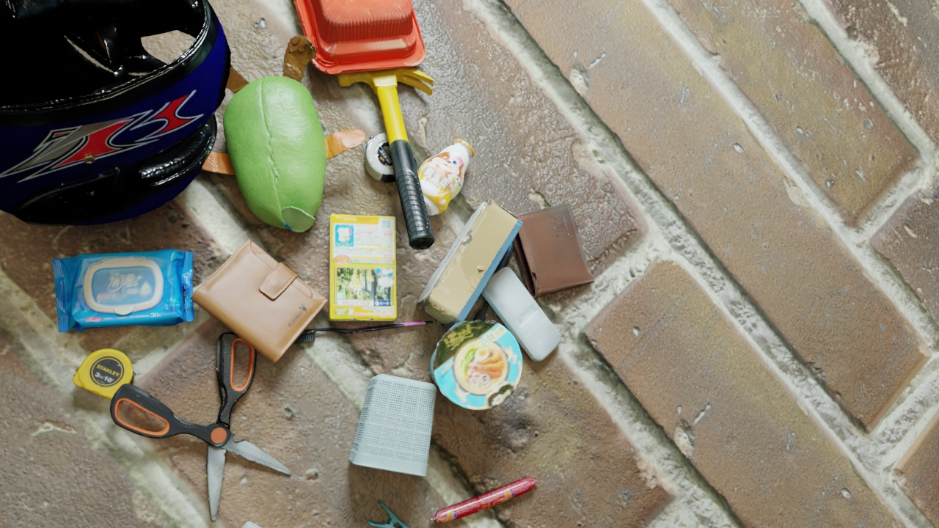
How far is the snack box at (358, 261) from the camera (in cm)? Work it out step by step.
Edges: (363, 215), (362, 321)
True size parallel to the image plane ≈ 14.0 cm
Apparent size = √((363 − 362)² + (321 − 215)²) = 106 px
Focal length ≈ 670 px
Depth = focal length × true size ÷ apparent size = 670 × 14.0 ÷ 106 = 88.5 cm
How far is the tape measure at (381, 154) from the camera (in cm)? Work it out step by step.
Edges: (376, 134), (386, 182)
True size parallel to the image plane ≈ 6.7 cm
Apparent size = √((386 − 376)² + (182 − 134)²) = 49 px
Depth = focal length × true size ÷ apparent size = 670 × 6.7 ÷ 49 = 91.6 cm
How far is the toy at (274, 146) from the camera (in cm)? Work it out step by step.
Edges: (305, 36), (222, 174)
True size parallel to the image plane ≈ 20.6 cm
Apparent size = √((305 − 222)² + (174 − 36)²) = 161 px
Depth = focal length × true size ÷ apparent size = 670 × 20.6 ÷ 161 = 85.7 cm
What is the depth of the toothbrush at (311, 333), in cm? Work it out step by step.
Edges: (295, 341), (431, 320)
True size parallel to the image plane ≈ 18.3 cm
Apparent size = √((431 − 295)² + (341 − 320)²) = 138 px
Depth = focal length × true size ÷ apparent size = 670 × 18.3 ÷ 138 = 88.8 cm
